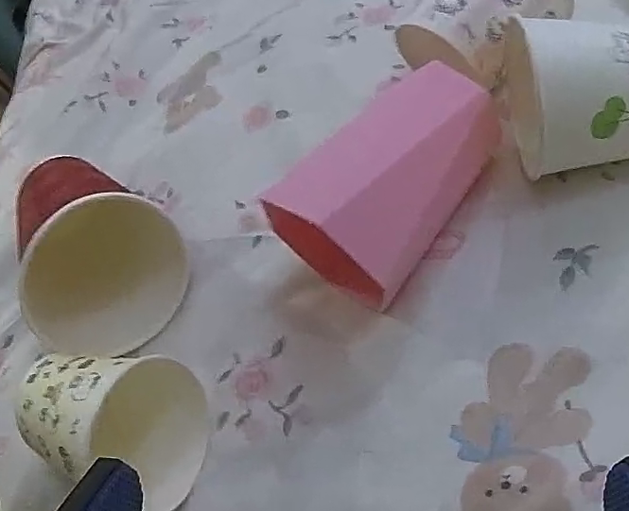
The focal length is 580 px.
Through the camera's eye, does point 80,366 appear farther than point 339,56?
No

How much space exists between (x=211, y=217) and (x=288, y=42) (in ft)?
0.446

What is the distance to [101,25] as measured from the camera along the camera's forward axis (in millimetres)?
491

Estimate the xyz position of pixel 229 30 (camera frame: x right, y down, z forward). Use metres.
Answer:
(-0.065, -0.165, 0.403)

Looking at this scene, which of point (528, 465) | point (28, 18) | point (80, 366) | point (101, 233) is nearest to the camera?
point (528, 465)

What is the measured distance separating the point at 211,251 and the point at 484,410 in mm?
166

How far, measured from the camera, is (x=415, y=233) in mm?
218

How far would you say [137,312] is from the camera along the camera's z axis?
0.290 metres

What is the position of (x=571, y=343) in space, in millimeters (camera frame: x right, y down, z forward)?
(96, 32, 202)

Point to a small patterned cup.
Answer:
(103, 417)

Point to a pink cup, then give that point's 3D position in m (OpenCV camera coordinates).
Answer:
(385,181), at (0.026, -0.027, 0.213)

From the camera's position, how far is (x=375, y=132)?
0.738 feet

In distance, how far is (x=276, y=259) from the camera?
0.285 m

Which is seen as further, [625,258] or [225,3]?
[225,3]

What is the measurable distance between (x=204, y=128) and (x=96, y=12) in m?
0.265

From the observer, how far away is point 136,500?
108mm

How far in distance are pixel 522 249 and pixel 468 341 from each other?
4.5 centimetres

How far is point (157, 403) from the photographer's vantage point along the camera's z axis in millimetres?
238

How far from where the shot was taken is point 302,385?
24.7 cm
